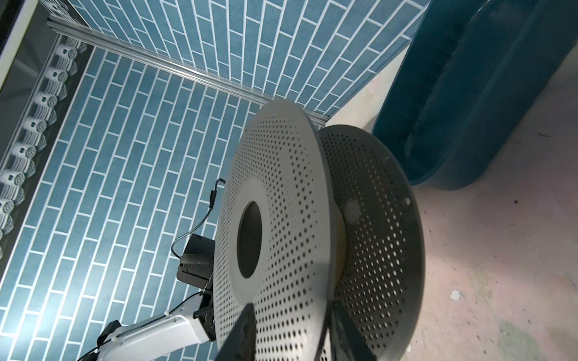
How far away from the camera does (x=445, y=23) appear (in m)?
0.306

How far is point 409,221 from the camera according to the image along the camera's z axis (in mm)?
125

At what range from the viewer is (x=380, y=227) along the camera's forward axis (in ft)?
0.452

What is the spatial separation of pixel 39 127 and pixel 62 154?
0.098 m

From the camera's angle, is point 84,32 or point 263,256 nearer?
point 263,256

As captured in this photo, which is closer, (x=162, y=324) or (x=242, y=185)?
(x=242, y=185)

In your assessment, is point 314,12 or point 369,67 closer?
point 314,12

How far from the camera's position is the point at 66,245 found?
66.5 cm

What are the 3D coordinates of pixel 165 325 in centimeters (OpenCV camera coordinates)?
(-20.4, 22.4, 36.5)

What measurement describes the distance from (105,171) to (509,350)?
37.30 inches

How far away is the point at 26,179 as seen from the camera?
25.92 inches

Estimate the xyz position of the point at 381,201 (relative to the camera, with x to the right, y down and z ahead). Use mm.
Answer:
(58, 13, 140)

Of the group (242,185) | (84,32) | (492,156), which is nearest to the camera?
(242,185)

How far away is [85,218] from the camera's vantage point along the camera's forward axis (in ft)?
2.248

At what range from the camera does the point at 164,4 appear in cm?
55.6

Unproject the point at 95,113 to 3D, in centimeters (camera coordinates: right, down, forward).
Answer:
(-62.5, -20.1, 72.6)

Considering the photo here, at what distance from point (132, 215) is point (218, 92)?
19.29 inches

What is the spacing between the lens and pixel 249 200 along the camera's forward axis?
176 mm

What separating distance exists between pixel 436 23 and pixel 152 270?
2.912ft

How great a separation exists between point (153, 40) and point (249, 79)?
304 millimetres

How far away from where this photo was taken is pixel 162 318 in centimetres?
38.1

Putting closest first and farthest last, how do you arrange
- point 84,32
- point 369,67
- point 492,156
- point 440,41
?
1. point 492,156
2. point 440,41
3. point 369,67
4. point 84,32

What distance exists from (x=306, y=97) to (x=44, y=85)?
0.826m
